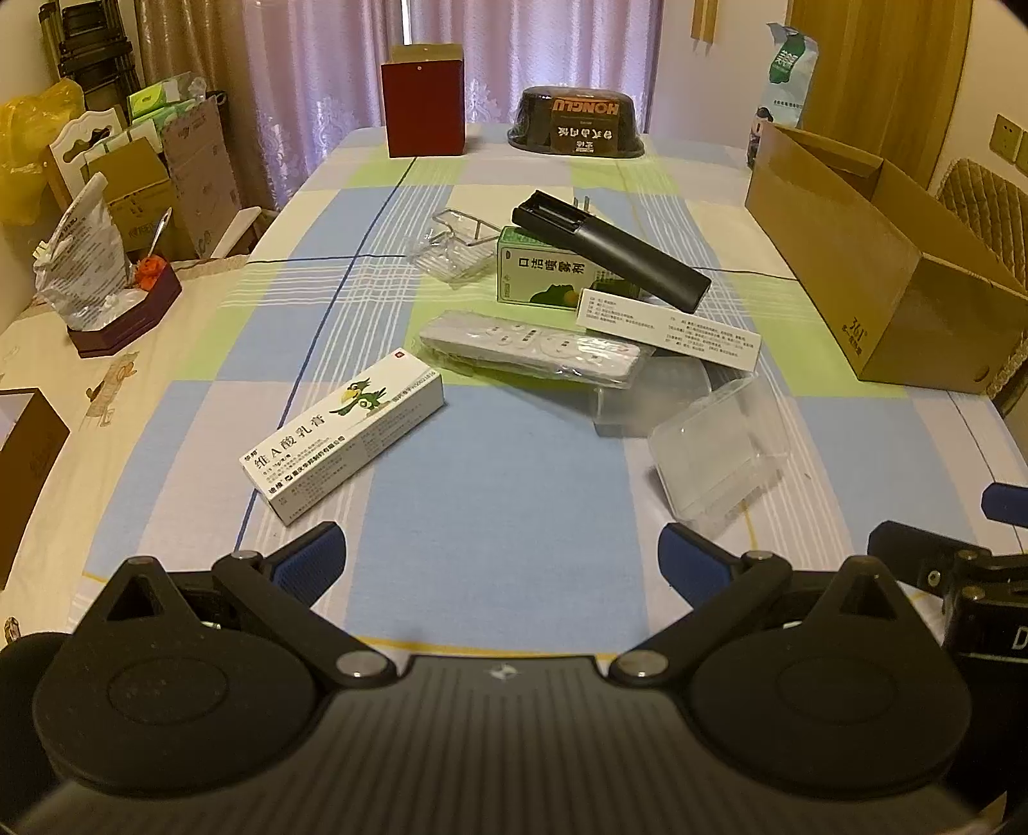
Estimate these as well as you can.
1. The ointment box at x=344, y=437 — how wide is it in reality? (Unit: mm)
46
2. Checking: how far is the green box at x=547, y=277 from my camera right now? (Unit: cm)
35.6
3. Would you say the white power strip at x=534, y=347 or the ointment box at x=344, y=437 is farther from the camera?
white power strip
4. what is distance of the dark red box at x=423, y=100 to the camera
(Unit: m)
0.541
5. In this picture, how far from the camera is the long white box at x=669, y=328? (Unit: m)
0.282
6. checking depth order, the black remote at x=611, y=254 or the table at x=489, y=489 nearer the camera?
table
